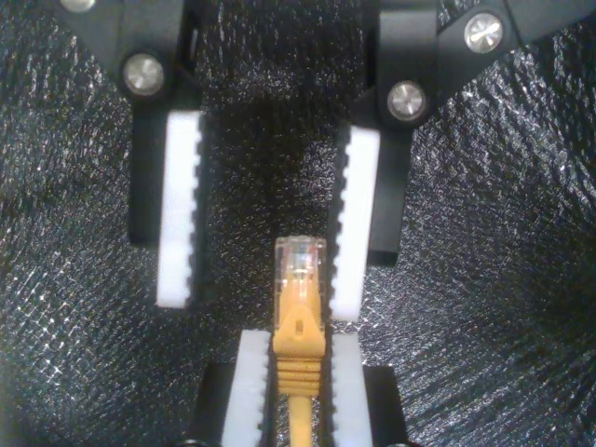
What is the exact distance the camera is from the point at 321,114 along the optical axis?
1.449ft

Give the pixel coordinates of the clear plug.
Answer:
(300, 262)

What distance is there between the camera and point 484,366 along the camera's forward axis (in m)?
0.44

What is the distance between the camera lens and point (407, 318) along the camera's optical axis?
43.9cm

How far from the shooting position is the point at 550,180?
441mm

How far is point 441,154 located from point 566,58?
12.1 cm

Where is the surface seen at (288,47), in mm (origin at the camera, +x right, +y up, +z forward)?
(-13, 135, 441)

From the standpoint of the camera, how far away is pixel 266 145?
0.44 m

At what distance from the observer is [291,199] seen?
1.453ft

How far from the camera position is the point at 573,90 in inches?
17.41

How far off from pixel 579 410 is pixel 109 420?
35.7cm

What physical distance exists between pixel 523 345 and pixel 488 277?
0.06 metres

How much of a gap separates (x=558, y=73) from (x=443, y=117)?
3.71 inches

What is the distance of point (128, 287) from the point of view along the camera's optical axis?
17.40 inches

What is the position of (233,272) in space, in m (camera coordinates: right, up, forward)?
(-0.056, -0.040, 0.441)
